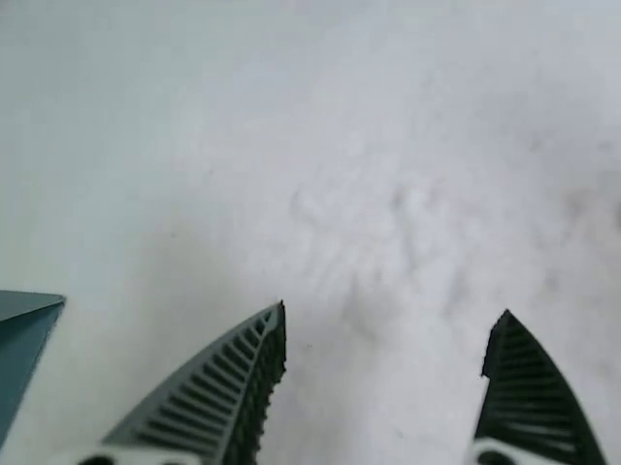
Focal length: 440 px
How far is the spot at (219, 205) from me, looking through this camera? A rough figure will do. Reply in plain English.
The distance from the camera to the spot at (219, 205) is 22 centimeters.
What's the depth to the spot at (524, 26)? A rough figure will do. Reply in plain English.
The z-distance from the camera to the spot at (524, 26) is 25 centimeters.
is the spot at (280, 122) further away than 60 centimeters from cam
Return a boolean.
false
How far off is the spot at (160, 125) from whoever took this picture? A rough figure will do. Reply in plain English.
From the lens, the spot at (160, 125) is about 26 centimeters away.
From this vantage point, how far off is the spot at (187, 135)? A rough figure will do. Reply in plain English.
The distance between the lens and the spot at (187, 135) is 25 centimeters.
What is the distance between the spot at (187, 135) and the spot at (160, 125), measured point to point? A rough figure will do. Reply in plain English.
The spot at (187, 135) and the spot at (160, 125) sit about 2 centimeters from each other.
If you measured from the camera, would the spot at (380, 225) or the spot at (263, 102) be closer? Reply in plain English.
Of the spot at (380, 225) and the spot at (263, 102), the lower depth value goes to the spot at (380, 225).
